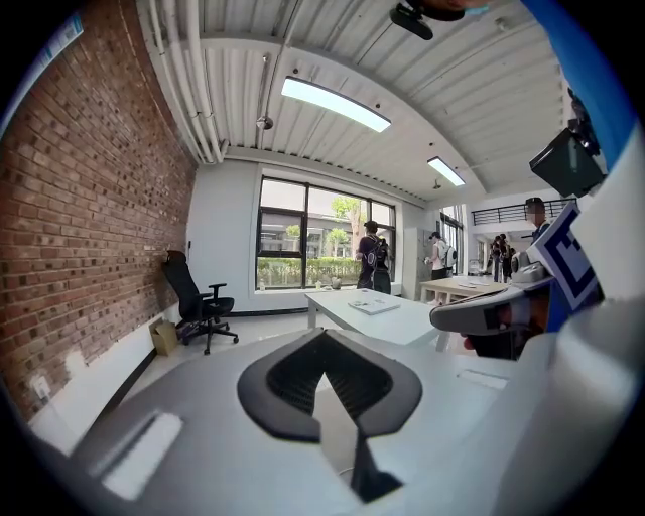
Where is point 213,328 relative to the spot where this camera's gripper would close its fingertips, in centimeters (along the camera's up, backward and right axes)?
(-82.9, -136.4, -128.5)

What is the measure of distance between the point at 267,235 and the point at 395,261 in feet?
11.234

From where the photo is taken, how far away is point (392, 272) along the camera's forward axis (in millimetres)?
4069

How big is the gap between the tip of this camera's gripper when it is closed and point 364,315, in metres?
0.693

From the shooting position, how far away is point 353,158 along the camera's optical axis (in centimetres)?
256.9

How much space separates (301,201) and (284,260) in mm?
1272

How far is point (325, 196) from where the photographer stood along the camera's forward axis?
10.706 feet

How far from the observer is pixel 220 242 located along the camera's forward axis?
7.206ft

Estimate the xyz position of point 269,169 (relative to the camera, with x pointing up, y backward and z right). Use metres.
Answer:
(1.546, -2.495, -0.936)

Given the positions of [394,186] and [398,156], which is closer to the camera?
[398,156]

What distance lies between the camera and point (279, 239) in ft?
9.328

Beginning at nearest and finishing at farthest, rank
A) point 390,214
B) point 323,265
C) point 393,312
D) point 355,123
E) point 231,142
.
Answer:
point 393,312 → point 355,123 → point 231,142 → point 323,265 → point 390,214

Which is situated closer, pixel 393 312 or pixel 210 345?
pixel 393 312

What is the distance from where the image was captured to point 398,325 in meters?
0.588

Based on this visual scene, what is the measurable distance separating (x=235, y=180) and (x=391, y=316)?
2891 mm

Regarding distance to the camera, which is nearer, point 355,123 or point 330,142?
point 355,123

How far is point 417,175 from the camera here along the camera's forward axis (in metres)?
2.851

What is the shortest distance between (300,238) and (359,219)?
5.243 ft

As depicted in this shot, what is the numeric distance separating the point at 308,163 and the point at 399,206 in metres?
2.808

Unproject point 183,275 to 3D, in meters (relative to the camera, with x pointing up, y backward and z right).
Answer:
(-0.255, -1.416, -1.606)

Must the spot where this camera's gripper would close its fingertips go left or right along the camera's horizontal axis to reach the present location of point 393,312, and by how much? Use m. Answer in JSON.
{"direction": "right", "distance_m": 0.385}

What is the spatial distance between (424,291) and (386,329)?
1517 mm

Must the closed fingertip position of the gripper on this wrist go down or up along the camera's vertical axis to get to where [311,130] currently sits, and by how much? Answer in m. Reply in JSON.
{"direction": "up", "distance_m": 1.866}

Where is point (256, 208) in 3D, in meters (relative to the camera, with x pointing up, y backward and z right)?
(0.789, -2.430, -1.101)

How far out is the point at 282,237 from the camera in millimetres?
2869

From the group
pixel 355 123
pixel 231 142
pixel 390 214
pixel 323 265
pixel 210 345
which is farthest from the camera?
pixel 390 214

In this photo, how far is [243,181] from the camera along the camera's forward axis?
233.0 cm
